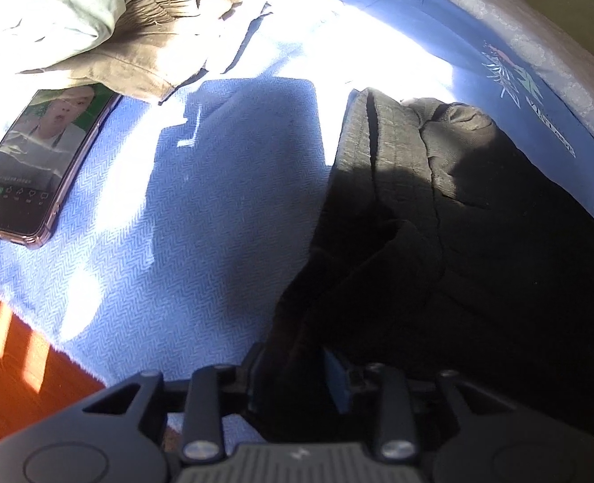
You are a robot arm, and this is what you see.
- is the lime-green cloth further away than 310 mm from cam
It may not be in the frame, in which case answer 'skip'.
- skip
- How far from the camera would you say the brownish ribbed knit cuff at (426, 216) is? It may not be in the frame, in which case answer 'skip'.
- skip
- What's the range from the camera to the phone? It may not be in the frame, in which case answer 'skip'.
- 153 mm.
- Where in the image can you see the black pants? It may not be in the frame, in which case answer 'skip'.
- (447, 244)
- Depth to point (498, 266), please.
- 203 mm.
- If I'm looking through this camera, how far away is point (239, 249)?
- 183 mm.
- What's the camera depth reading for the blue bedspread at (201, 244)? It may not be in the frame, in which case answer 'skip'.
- 177 mm.
